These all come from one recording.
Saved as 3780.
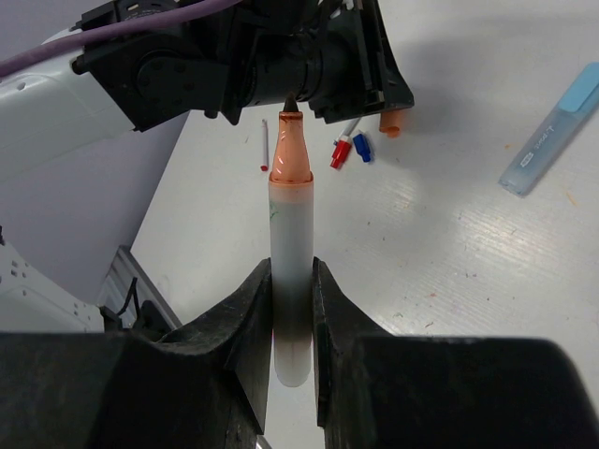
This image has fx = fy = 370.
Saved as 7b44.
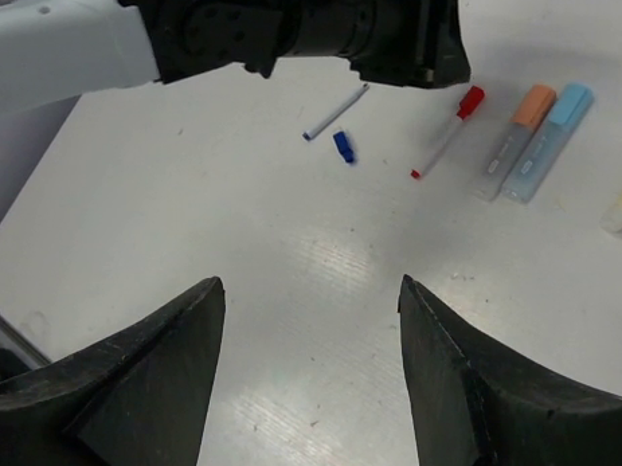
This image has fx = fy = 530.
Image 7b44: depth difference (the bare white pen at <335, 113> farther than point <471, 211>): 0.100 m.
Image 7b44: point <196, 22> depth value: 0.281 m.
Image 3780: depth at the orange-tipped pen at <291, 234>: 0.119 m.
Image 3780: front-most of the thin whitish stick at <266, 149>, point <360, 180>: Point <360, 180>.
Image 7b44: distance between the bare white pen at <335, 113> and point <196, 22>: 0.300 m.
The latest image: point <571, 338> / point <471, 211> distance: 0.134 m.
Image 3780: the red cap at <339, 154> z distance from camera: 0.442 m.
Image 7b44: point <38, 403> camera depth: 0.064 m.
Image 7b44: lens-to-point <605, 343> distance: 0.389 m.
